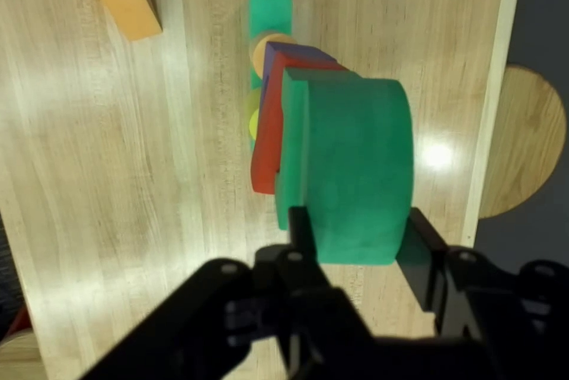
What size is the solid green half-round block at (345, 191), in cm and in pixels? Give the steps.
True size ~ 7.7 cm
Edge pixels: (342, 263), (350, 75)
Size in pixels = sqrt((350 - 342)**2 + (263 - 75)**2) = 188 px
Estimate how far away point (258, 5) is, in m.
0.398
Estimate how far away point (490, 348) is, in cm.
8.4
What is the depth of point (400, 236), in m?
0.164
